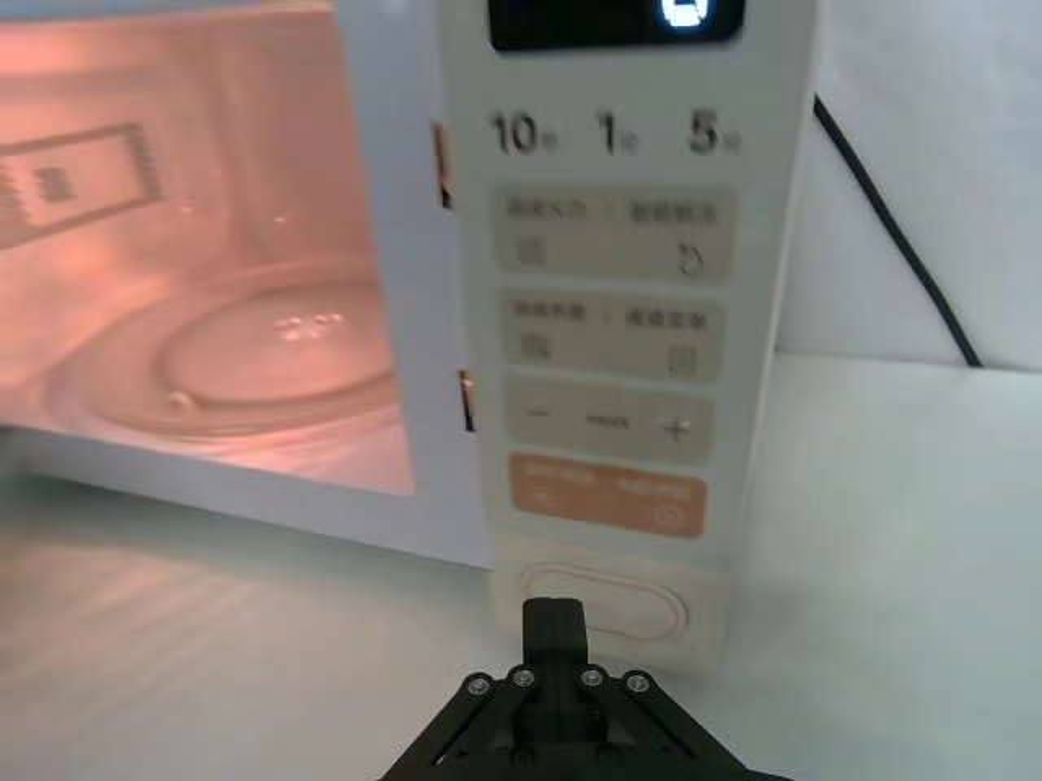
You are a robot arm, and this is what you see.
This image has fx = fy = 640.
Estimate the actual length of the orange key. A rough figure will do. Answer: Approximately 59 millimetres.
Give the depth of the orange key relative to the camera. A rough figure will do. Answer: Approximately 191 millimetres.
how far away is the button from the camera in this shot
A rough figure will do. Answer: Approximately 214 millimetres.
